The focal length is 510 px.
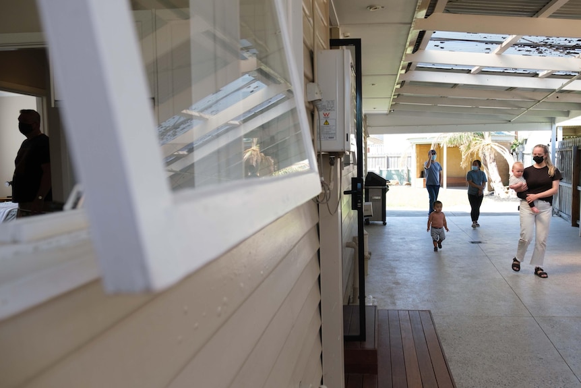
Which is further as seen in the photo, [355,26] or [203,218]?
[355,26]

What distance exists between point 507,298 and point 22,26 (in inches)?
209

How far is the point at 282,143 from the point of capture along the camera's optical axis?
1.59 metres

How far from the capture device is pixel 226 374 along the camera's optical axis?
3.79ft

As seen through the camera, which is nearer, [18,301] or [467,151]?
[18,301]

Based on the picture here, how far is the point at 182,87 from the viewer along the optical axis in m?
1.35

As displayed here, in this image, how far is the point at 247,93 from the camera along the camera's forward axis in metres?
1.42

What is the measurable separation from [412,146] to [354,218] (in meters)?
20.1

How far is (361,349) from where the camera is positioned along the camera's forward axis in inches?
145

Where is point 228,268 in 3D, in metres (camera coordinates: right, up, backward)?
(-0.14, -0.17, -1.19)

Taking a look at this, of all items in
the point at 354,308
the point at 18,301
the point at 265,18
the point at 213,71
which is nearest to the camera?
the point at 18,301

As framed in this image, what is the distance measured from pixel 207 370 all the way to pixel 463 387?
314 centimetres

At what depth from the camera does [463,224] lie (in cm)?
1155

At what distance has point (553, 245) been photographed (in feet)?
28.2

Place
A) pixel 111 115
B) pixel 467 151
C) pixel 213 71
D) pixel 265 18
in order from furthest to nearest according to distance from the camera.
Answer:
pixel 467 151, pixel 265 18, pixel 213 71, pixel 111 115

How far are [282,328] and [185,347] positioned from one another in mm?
908

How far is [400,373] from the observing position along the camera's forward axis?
369 cm

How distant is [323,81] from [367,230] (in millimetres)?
8503

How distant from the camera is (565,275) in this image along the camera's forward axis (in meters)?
6.57

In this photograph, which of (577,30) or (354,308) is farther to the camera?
(577,30)

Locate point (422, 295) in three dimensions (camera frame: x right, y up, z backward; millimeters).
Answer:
(1542, -1185, -5938)

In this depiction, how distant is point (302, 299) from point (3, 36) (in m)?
1.80

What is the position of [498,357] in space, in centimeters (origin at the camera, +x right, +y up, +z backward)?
(169, -133, -415)
